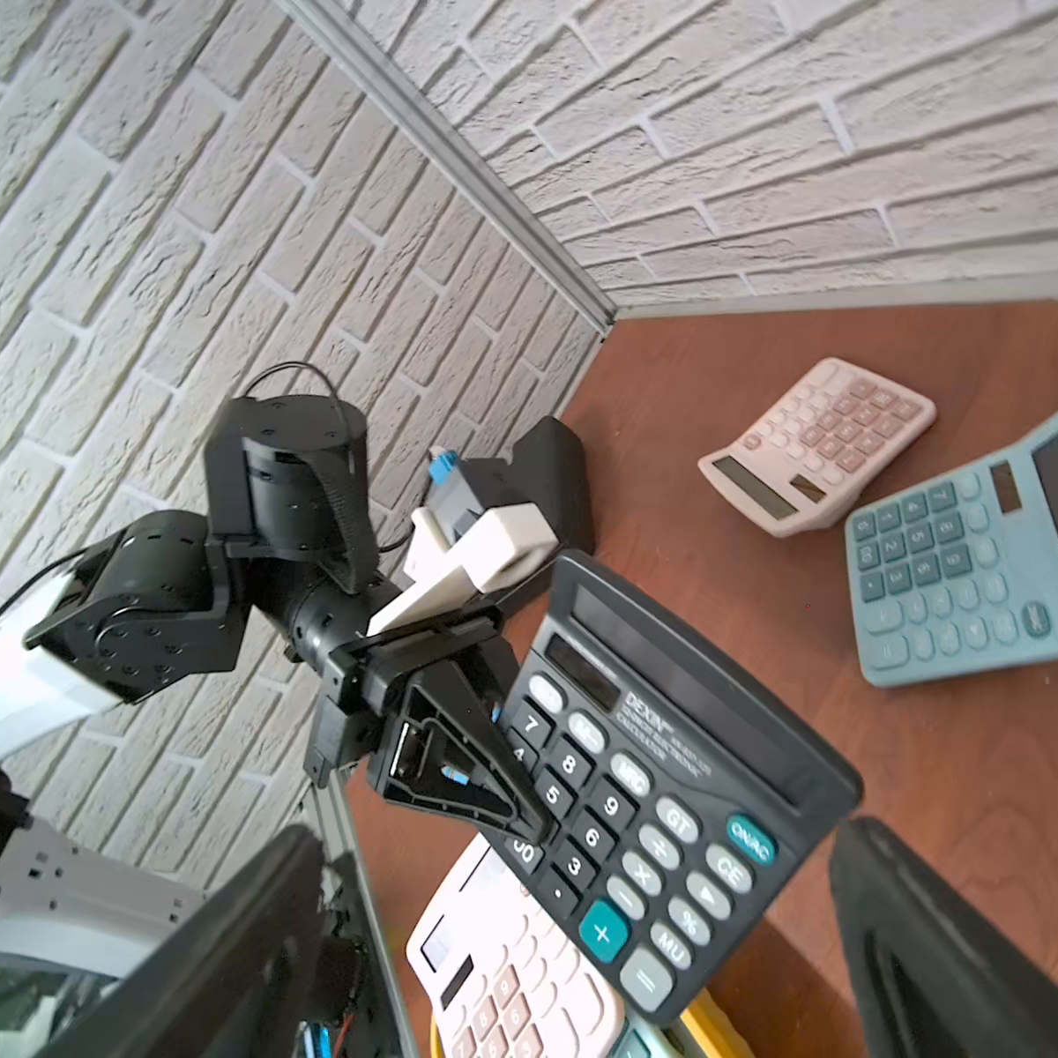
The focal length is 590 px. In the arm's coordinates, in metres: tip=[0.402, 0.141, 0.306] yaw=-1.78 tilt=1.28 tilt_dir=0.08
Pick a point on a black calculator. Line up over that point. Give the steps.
Black calculator: at (692, 787)
Spot straight below the gripper: (1046, 992)
Gap right in the picture ~ -0.054 m
Gap up in the picture ~ 0.049 m
Picture right, in the arm's axes = (cos(yaw), sin(yaw)) = (cos(-1.78), sin(-1.78)) = (-0.208, -0.978)
Picture up, in the arm's axes = (-sin(yaw), cos(yaw)) = (0.978, -0.208)
Move = gap right * picture right + gap up * picture up = -0.054 * (-0.208, -0.978) + 0.049 * (0.978, -0.208) = (0.059, 0.043) m
Goal = tip + move = (0.402, 0.141) + (0.059, 0.043) = (0.461, 0.184) m
Length of the move = sqrt(0.059**2 + 0.043**2) = 0.073 m
Already lined up (within 0.02 m)? 0.073 >= 0.02, so no
